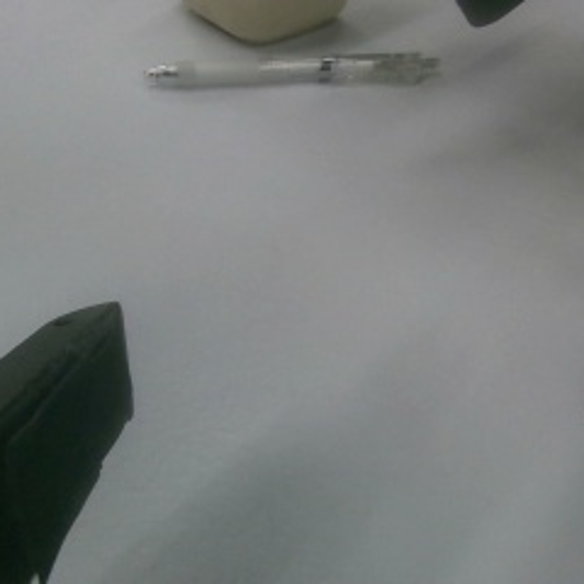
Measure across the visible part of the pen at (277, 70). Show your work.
True size: about 15.3 cm
Endpoints: (144, 74), (439, 67)
Size in the image = sqrt((439 - 144)^2 + (74 - 67)^2) = 295 px
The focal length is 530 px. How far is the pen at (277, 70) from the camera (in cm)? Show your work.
Distance from the camera = focal length * true size / size in the image = 530 * 15.3 / 295 = 27.5 cm
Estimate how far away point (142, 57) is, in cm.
26.8
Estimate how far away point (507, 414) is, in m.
0.155
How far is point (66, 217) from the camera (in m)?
0.192
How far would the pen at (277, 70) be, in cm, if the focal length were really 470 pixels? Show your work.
Distance from the camera = focal length * true size / size in the image = 470 * 15.3 / 295 = 24.4 cm
